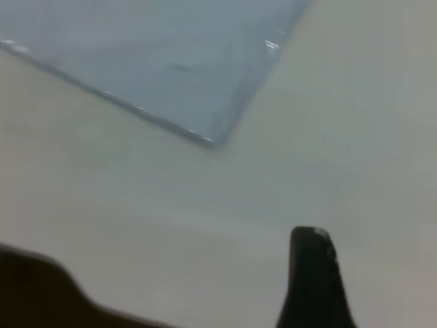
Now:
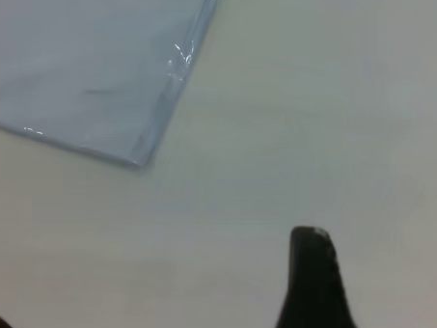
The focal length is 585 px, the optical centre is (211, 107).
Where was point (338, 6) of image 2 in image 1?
[433, 18]
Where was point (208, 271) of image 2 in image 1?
[266, 257]
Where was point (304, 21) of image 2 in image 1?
[396, 29]
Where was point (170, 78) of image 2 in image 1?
[254, 66]
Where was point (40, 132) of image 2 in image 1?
[124, 98]
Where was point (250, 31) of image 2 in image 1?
[339, 31]
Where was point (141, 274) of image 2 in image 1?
[201, 247]
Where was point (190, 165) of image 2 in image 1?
[262, 152]
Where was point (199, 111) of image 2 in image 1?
[277, 102]
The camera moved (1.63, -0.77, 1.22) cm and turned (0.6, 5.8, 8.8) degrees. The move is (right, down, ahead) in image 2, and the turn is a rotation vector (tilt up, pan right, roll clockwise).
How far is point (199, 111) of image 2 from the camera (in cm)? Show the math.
Same point in image 1: (277, 102)
Lens distortion: small
Without the rotation = (277, 102) rotated by (-0.6, -5.8, -8.8) degrees = (217, 103)
Disparity in x = 217 − 199 = 18 px
Pixels from centre = 217 − 211 = 6 px
Depth = (focal length × move right − pixels from centre × move ahead) ÷ disparity = (585 × 1.63 − 6 × 1.22) ÷ 18 = (953.55 − 7.32) ÷ 18 = 946.23 ÷ 18 = 52.6 cm
